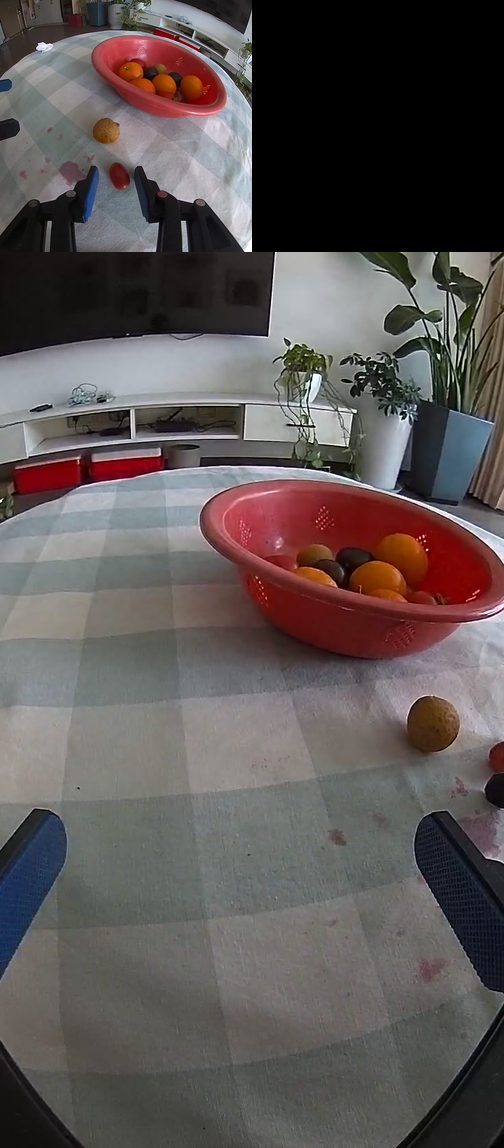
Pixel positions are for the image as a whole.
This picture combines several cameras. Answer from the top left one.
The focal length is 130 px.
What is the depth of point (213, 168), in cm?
13.0
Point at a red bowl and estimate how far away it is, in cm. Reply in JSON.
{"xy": [196, 111], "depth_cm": 9.8}
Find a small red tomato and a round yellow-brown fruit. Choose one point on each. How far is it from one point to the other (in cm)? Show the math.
Small red tomato: pixel (119, 179), depth: about 11.4 cm
Round yellow-brown fruit: pixel (106, 130), depth: about 12.7 cm
Offset across the image: about 4.6 cm
Depth offset = 12.7 - 11.4 = 1.3 cm
Total distance = sqrt(offset across the image^2 + depth offset^2) = sqrt(4.6^2 + 1.3^2) = 4.8 cm
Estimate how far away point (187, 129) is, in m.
0.156
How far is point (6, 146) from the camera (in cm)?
13.4
